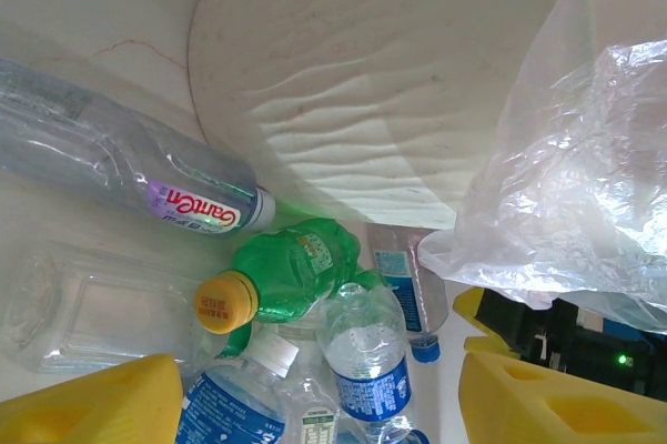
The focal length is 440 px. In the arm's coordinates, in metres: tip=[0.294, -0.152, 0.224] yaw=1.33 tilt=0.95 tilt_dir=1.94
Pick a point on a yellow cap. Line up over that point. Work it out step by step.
Yellow cap: pixel (226, 298)
Where the gripper would land: (41, 296)
Error right in the image ≈ 0.068 m
Error up in the image ≈ -0.003 m
Image right, in the arm's axes = (cos(yaw), sin(yaw)) = (cos(1.33), sin(1.33)) = (0.238, 0.971)
Image up, in the arm's axes = (-sin(yaw), cos(yaw)) = (-0.971, 0.238)
Move = error right × image right + error up × image up = 0.068 × (0.238, 0.971) + (-0.003) × (-0.971, 0.238) = (0.019, 0.065) m
Goal = tip + move = (0.294, -0.152) + (0.019, 0.065) = (0.313, -0.087) m
Length of the move = √(0.019² + 0.065²) = 0.068 m
Lined up already (within 0.02 m)? 0.068 ≥ 0.02, so no
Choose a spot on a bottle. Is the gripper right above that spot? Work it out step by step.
Bottle: pixel (29, 122)
Where the gripper would land: (41, 296)
Error right in the image ≈ -0.012 m
Error up in the image ≈ 0.083 m
Image right, in the arm's axes = (cos(yaw), sin(yaw)) = (cos(1.33), sin(1.33)) = (0.238, 0.971)
Image up, in the arm's axes = (-sin(yaw), cos(yaw)) = (-0.971, 0.238)
Move = error right × image right + error up × image up = -0.012 × (0.238, 0.971) + 0.083 × (-0.971, 0.238) = (-0.083, 0.008) m
Goal = tip + move = (0.294, -0.152) + (-0.083, 0.008) = (0.211, -0.144) m
Length of the move = √((-0.083)² + 0.008²) = 0.083 m
Lined up (within 0.02 m)? 0.083 ≥ 0.02, so no
